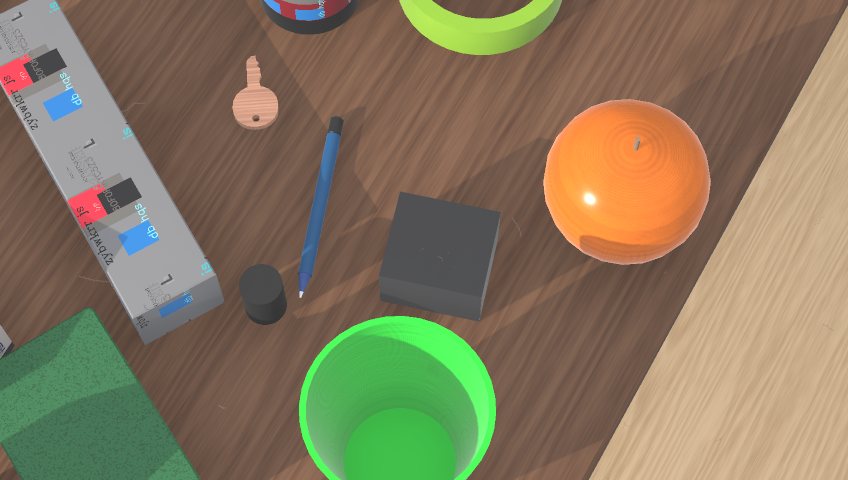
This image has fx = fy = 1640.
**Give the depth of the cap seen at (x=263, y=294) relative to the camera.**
81 centimeters or so.

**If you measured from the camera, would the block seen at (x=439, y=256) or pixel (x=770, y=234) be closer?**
The block seen at (x=439, y=256) is nearer.

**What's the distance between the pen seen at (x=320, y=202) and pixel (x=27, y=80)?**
Straight line: 16 centimeters.

